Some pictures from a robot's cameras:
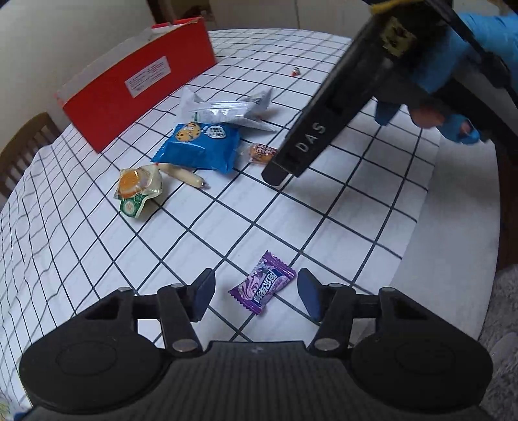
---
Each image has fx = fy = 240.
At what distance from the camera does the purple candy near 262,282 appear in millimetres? 168
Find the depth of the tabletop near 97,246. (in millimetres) 227
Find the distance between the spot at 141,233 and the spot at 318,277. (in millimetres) 170
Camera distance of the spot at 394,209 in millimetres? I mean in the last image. 185
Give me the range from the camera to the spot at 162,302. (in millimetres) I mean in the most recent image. 84
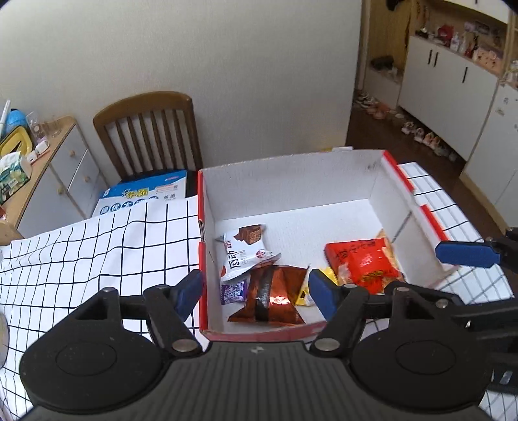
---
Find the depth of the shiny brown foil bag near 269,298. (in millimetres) 252
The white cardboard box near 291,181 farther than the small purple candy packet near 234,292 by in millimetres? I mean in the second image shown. 56
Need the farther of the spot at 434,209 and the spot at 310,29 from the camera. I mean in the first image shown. spot at 310,29
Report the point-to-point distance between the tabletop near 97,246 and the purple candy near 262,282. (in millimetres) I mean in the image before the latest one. 191
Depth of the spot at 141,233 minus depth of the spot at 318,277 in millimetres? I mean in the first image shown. 51
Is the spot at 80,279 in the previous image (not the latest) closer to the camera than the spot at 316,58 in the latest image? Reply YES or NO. YES
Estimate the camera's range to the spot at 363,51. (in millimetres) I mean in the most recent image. 2125
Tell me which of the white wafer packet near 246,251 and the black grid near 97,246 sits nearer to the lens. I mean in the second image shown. white wafer packet
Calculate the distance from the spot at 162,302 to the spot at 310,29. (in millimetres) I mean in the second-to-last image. 2299
